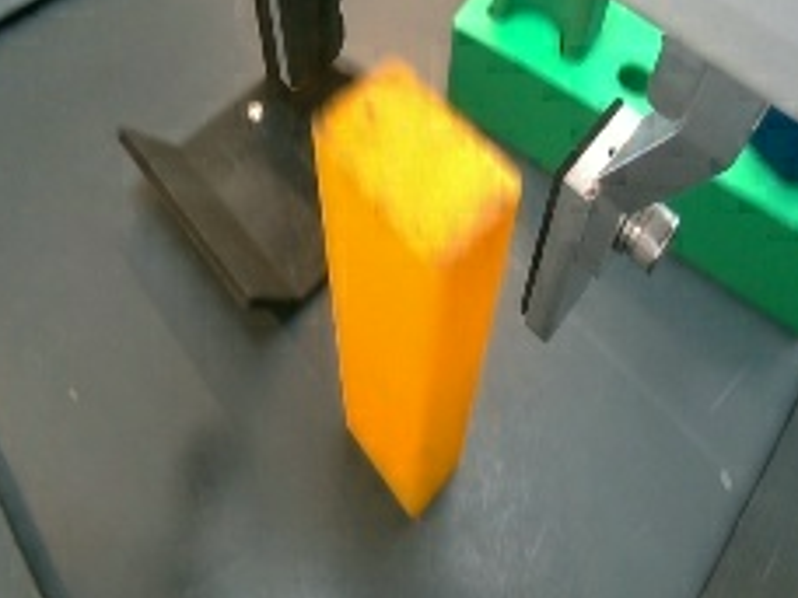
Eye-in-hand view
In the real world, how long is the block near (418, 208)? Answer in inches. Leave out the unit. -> 5.6
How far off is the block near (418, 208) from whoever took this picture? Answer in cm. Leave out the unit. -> 13.4
